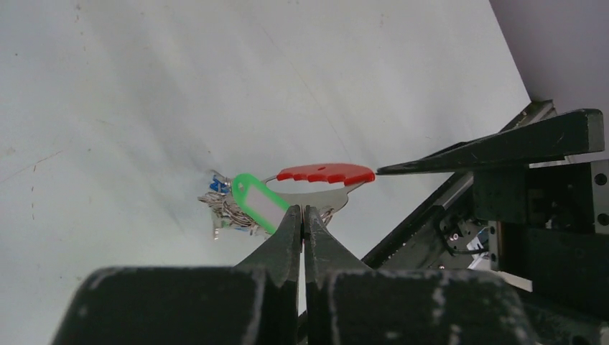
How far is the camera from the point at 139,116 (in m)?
0.332

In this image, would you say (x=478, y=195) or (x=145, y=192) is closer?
(x=478, y=195)

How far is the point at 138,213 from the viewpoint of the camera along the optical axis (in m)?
0.329

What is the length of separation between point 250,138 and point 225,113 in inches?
1.63

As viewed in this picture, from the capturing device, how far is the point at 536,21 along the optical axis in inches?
22.93

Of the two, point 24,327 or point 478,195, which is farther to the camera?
point 24,327

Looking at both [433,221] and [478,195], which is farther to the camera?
[433,221]

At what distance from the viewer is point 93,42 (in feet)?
1.040

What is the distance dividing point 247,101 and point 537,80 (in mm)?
619

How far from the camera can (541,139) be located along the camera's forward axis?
16.5cm

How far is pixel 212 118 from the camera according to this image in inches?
14.31

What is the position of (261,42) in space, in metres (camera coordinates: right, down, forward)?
(-0.057, -0.166, 0.392)

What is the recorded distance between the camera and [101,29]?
1.051 ft

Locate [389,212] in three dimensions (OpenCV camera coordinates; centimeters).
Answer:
(12.5, 6.0, 46.7)

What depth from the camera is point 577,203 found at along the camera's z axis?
16.6 centimetres

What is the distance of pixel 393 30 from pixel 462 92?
0.561 feet

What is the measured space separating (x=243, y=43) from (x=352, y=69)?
15.8 centimetres
